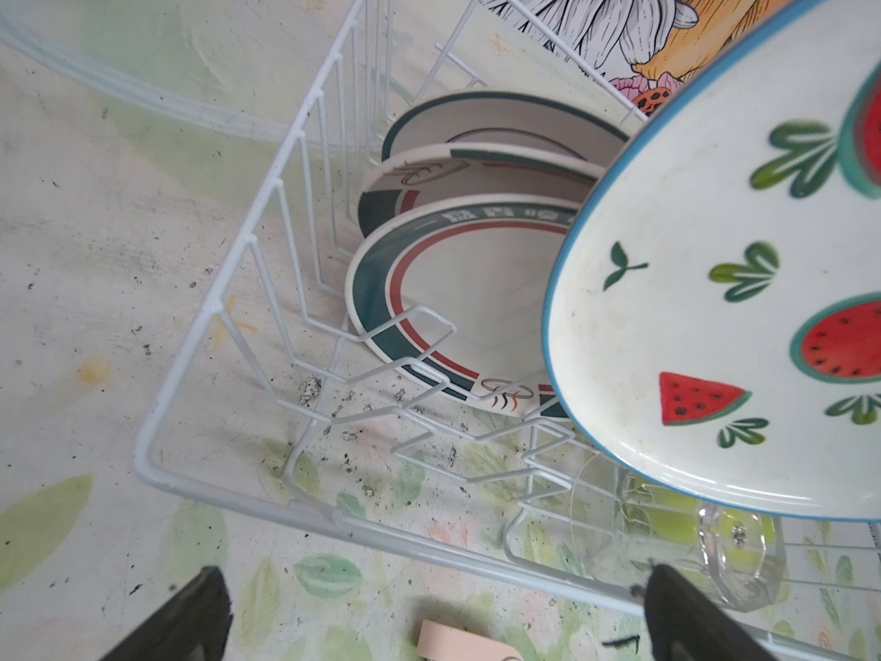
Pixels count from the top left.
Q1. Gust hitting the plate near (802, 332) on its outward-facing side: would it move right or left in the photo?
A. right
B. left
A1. B

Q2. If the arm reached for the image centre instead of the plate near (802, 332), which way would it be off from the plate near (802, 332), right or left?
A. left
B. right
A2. A

